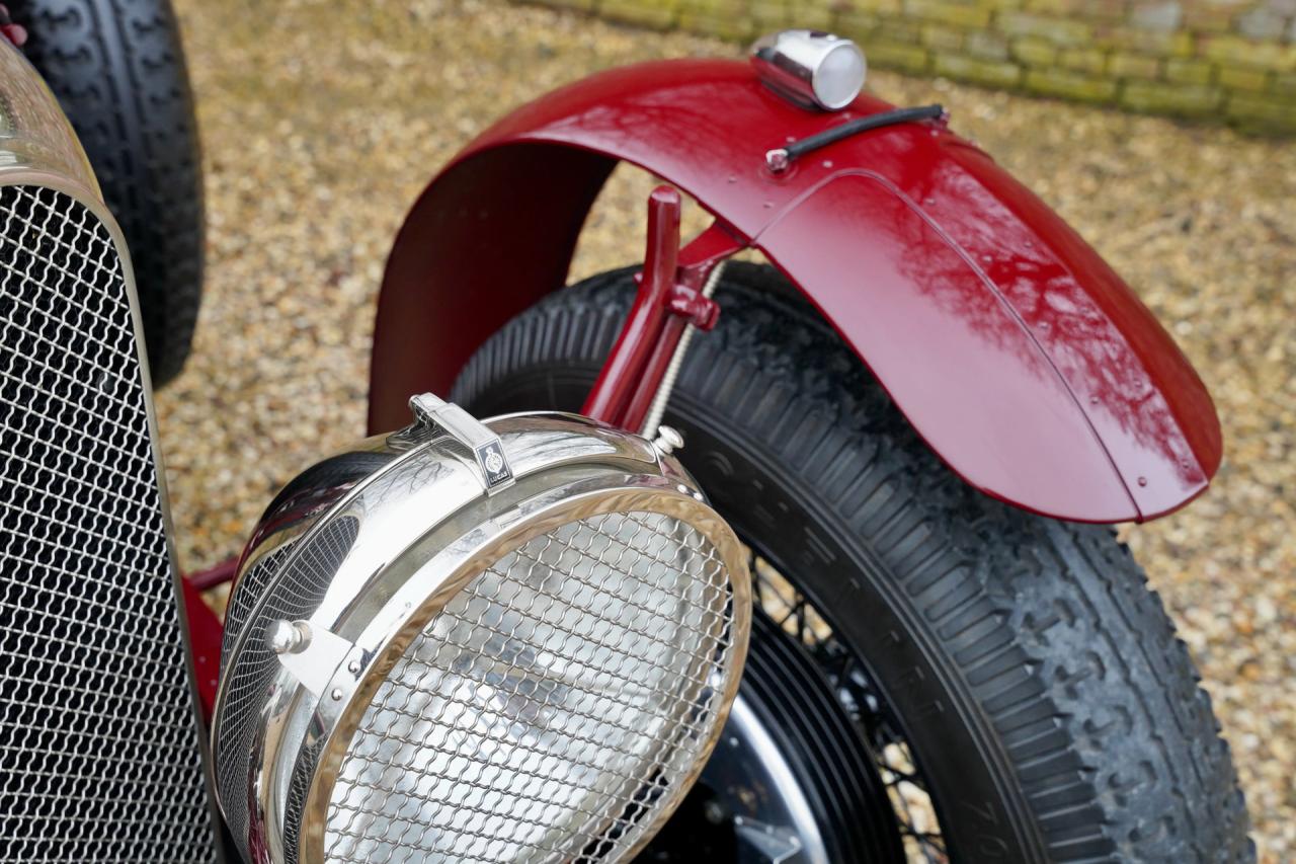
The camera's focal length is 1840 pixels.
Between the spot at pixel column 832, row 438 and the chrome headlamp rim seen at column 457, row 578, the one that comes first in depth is the chrome headlamp rim seen at column 457, row 578.
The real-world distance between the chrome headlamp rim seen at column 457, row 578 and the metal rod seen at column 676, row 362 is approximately 11.5 inches.
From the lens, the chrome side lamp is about 47.0 inches away.
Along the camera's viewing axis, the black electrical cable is 46.8 inches out.
